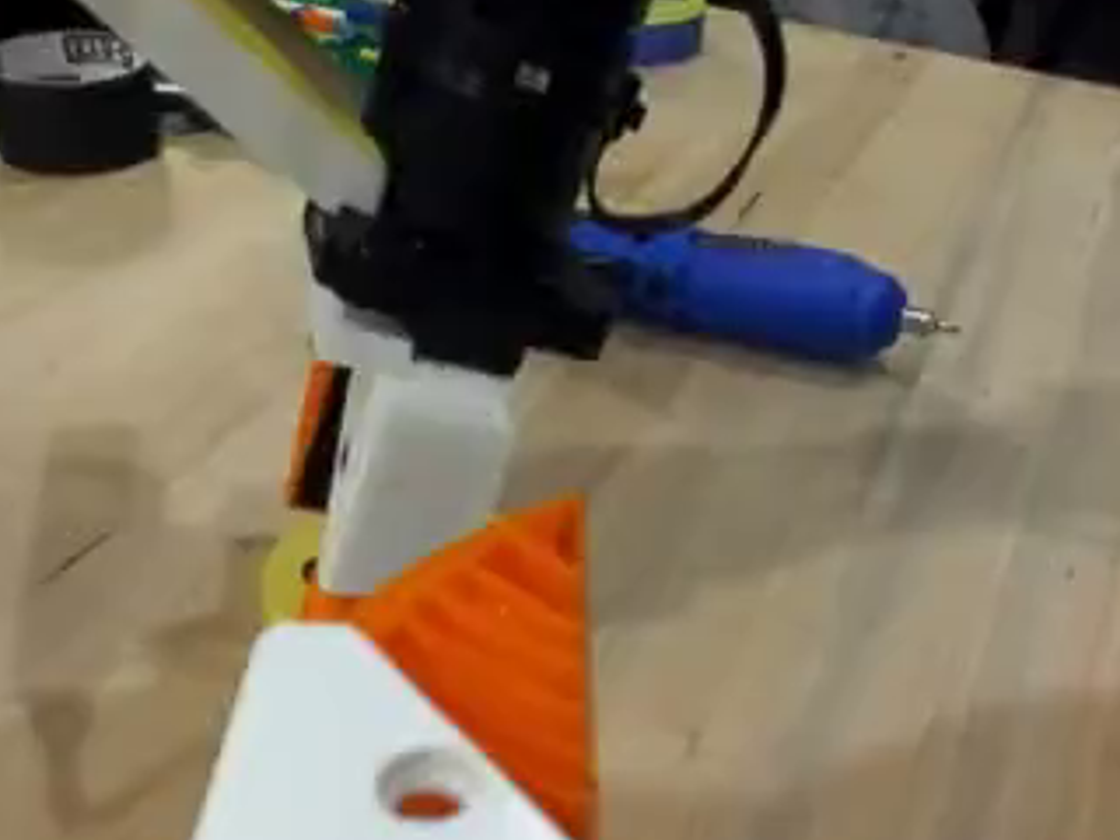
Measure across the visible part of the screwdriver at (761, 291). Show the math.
Physical size ~ 4.5 cm
Edges: (752, 345), (771, 242)
Size in pixels = sqrt((771 - 752)**2 + (345 - 242)**2) = 105 px
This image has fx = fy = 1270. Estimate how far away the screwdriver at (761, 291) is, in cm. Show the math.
Depth = focal length * physical size / size in pixels = 1270 * 4.5 / 105 = 54.4 cm
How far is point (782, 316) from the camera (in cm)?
54.5
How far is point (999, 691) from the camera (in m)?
0.41
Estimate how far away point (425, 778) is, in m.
0.14
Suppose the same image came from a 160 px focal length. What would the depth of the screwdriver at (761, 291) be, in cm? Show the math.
Depth = focal length * physical size / size in pixels = 160 * 4.5 / 105 = 6.9 cm
